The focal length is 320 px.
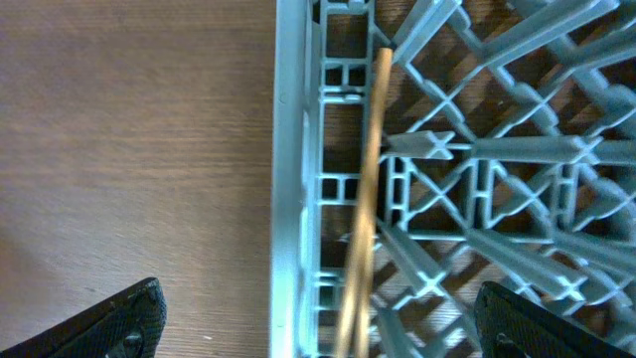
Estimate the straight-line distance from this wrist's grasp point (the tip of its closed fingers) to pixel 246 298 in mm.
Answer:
143

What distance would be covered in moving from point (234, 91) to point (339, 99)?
7.0cm

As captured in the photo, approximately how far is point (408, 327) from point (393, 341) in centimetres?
4.6

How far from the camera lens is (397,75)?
0.201 m

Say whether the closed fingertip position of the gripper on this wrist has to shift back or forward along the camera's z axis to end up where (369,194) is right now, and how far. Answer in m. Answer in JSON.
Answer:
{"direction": "forward", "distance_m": 0.092}

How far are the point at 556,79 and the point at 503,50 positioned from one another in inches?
2.11

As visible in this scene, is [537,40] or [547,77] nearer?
[537,40]

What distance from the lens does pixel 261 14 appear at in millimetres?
205

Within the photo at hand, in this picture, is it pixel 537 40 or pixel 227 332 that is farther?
pixel 227 332

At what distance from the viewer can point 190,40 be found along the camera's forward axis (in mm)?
208

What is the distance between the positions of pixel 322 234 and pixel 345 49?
11.6cm

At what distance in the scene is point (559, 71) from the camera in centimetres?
19.3

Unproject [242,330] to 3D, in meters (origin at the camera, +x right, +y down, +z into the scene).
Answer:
(-0.050, 0.106, 0.222)

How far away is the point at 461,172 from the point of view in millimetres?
194

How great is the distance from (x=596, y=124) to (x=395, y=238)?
146mm

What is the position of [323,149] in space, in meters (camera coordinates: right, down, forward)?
(0.005, -0.018, 0.204)

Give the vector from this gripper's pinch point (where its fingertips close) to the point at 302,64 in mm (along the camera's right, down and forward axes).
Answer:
(-4, -73, 15)

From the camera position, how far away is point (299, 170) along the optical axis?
112mm

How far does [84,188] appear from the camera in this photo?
21.8 cm

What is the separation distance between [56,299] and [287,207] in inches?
8.69

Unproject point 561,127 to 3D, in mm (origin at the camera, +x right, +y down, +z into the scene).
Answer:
(156, -32, 202)

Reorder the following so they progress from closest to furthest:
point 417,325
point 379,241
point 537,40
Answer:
point 537,40
point 379,241
point 417,325

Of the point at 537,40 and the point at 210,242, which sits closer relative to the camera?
the point at 537,40

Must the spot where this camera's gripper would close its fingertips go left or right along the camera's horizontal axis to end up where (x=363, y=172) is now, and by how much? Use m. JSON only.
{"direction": "right", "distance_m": 0.028}

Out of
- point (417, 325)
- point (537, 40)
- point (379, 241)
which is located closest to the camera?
point (537, 40)

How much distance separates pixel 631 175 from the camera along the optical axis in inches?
7.52

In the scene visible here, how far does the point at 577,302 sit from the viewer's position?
19.7 centimetres
